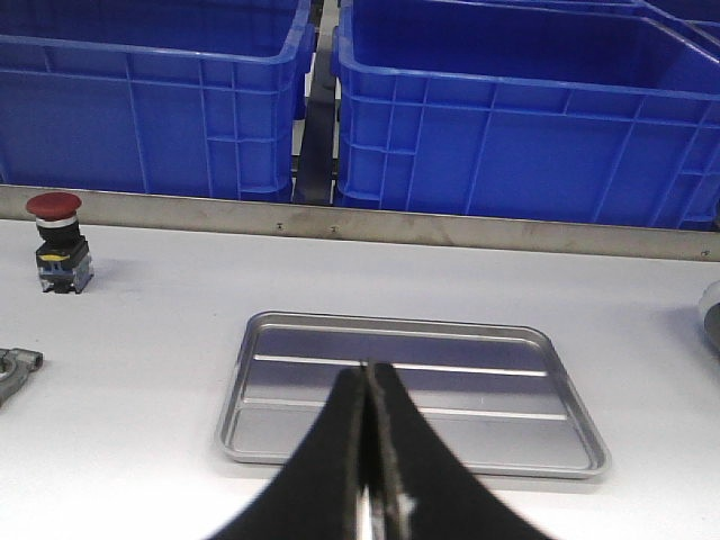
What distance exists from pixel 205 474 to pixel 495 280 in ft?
1.07

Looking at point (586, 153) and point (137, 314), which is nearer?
point (137, 314)

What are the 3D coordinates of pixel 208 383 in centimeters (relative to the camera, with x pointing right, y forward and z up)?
(-10.1, 38.0, -8.6)

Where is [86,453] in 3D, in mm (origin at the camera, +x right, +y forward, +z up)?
(-155, 320, -113)

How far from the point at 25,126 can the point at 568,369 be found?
1.739 ft

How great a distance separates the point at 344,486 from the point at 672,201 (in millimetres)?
616

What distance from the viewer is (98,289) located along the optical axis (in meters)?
0.47

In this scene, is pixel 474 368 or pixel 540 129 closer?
pixel 474 368

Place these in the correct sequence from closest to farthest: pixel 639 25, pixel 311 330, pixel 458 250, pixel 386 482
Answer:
pixel 386 482 → pixel 311 330 → pixel 458 250 → pixel 639 25

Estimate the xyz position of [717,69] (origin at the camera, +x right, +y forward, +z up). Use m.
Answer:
(0.397, 0.614, 0.207)

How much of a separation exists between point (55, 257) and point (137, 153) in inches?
5.82

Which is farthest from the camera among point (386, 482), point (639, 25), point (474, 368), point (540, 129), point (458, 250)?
point (639, 25)

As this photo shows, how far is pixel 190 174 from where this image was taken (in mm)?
561

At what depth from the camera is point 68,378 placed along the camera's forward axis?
0.37m

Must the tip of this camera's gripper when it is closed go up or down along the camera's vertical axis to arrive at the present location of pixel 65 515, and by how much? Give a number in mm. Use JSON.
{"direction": "down", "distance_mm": 100}

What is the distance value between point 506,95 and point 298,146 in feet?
0.93

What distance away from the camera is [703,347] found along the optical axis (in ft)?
1.52

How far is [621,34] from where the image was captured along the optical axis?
2.557 ft

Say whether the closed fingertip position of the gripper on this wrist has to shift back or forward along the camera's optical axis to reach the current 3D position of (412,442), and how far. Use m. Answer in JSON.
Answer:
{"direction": "back", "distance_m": 0.034}

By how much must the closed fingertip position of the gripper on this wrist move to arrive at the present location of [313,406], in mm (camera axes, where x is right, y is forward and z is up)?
(-31, 247, -66)

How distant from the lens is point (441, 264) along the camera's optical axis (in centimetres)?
55.4

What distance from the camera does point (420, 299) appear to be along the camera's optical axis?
19.49 inches

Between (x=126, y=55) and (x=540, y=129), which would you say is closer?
(x=126, y=55)

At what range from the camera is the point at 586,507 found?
31.4 centimetres

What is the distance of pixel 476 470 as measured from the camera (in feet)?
1.07

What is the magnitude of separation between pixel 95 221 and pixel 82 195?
0.094 feet

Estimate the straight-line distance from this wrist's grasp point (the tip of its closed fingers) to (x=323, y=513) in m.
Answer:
0.05
